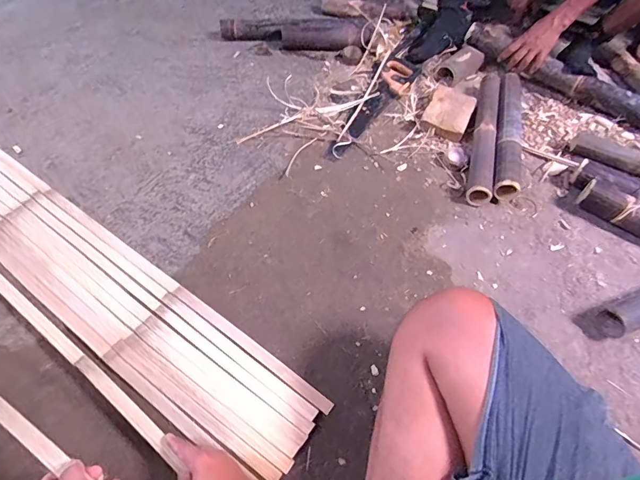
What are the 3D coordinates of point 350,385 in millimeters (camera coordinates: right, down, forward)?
(51, 242, 680)

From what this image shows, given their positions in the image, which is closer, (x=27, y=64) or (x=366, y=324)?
(x=366, y=324)

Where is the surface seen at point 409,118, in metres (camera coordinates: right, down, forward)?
(0.242, -0.326, 1.091)

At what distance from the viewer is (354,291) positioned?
791mm

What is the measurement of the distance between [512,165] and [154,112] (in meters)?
0.907

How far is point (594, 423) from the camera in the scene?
45.7 centimetres

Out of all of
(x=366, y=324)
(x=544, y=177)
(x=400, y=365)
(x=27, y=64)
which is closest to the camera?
(x=400, y=365)

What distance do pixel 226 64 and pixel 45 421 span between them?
0.993 meters

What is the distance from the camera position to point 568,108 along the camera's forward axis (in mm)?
1192

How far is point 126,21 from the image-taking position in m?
1.319

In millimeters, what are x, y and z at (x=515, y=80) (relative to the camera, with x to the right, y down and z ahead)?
(570, -464, 1179)

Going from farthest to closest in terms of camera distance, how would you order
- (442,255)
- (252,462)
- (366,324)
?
(442,255) > (366,324) > (252,462)

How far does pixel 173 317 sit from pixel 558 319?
721 millimetres

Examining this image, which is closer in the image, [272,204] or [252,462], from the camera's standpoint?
[252,462]

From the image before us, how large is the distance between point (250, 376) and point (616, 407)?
0.617 metres

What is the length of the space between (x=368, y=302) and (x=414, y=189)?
12.96 inches

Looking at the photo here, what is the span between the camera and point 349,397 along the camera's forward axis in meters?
0.667

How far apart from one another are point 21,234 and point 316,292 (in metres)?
0.599

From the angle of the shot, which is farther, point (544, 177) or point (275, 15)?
point (275, 15)

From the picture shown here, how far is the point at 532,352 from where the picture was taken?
0.503 m

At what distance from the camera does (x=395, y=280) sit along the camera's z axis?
810 mm

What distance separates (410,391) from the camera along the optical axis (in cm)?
51.0

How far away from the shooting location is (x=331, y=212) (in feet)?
3.000
